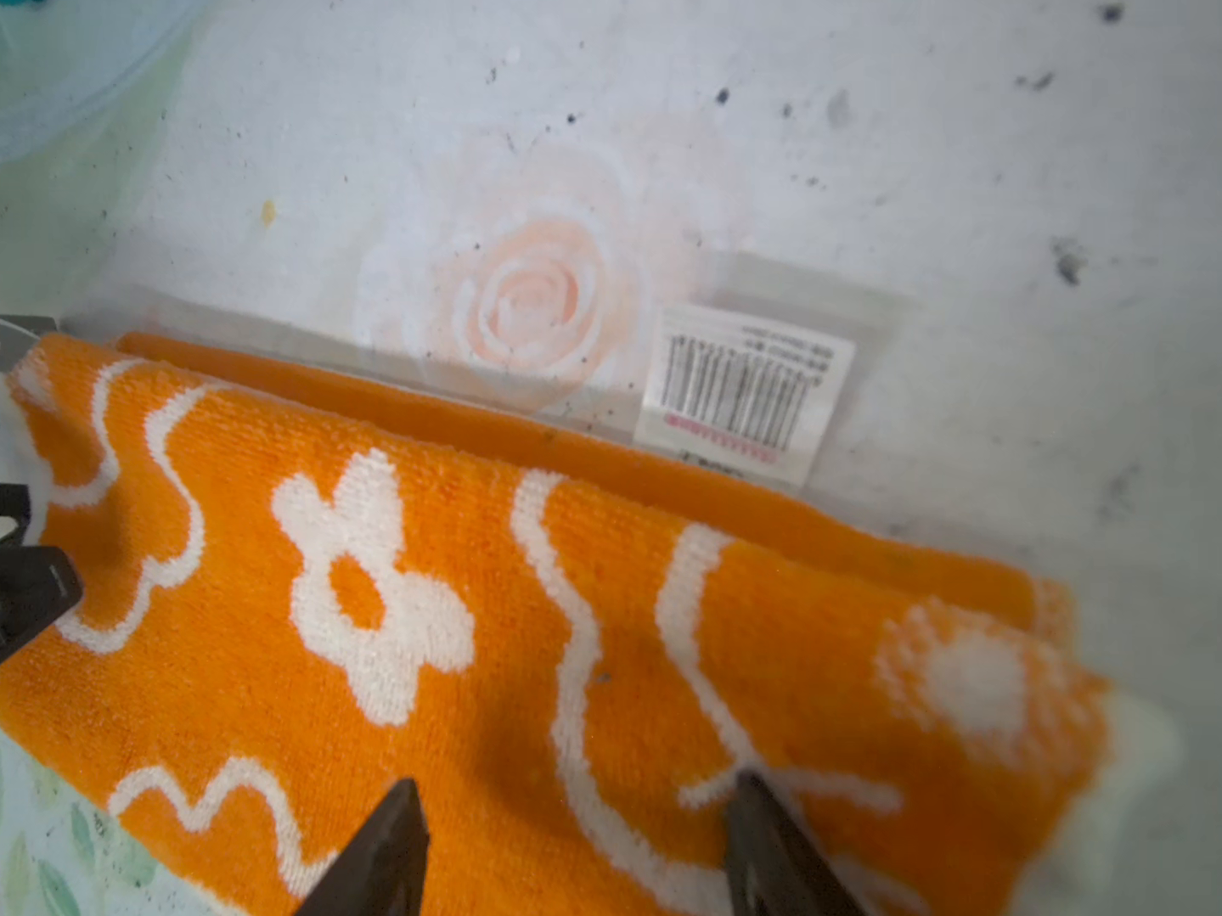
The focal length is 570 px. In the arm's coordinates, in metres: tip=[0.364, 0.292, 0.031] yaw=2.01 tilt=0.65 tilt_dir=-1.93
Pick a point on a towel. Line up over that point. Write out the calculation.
Towel: pixel (397, 583)
Where the gripper would land: (582, 796)
Offset right in the image ≈ -0.037 m
Offset up in the image ≈ 0.033 m
Image right, in the arm's axes = (cos(yaw), sin(yaw)) = (cos(2.01), sin(2.01)) = (-0.425, 0.905)
Image up, in the arm's axes = (-sin(yaw), cos(yaw)) = (-0.905, -0.425)
Move = offset right · image right + offset up · image up = -0.037 · (-0.425, 0.905) + 0.033 · (-0.905, -0.425) = (-0.014, -0.048) m
New position = tip + move = (0.364, 0.292) + (-0.014, -0.048) = (0.350, 0.244) m
Length of the move = √((-0.014)² + (-0.048)²) = 0.050 m
Already lined up (within 0.02 m)? 0.050 ≥ 0.02, so no
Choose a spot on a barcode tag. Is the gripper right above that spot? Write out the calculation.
Barcode tag: pixel (747, 378)
Where the gripper would land: (582, 796)
Offset right in the image ≈ 0.025 m
Offset up in the image ≈ 0.068 m
Image right, in the arm's axes = (cos(yaw), sin(yaw)) = (cos(2.01), sin(2.01)) = (-0.425, 0.905)
Image up, in the arm's axes = (-sin(yaw), cos(yaw)) = (-0.905, -0.425)
Move = offset right · image right + offset up · image up = 0.025 · (-0.425, 0.905) + 0.068 · (-0.905, -0.425) = (-0.072, -0.006) m
New position = tip + move = (0.364, 0.292) + (-0.072, -0.006) = (0.292, 0.286) m
Length of the move = √((-0.072)² + (-0.006)²) = 0.072 m
Lined up (within 0.02 m)? 0.072 ≥ 0.02, so no
